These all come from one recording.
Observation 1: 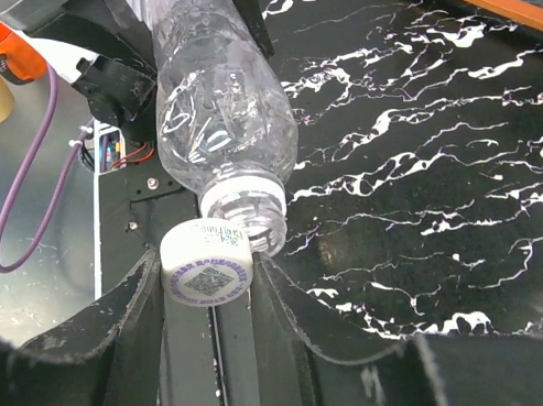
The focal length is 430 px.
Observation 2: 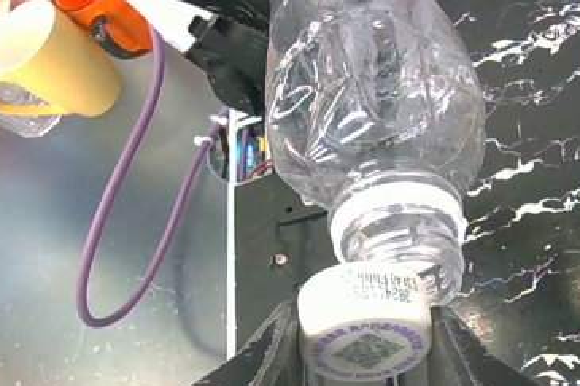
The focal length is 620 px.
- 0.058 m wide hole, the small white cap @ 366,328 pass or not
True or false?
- True.
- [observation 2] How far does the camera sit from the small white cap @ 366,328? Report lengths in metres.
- 0.125 m.
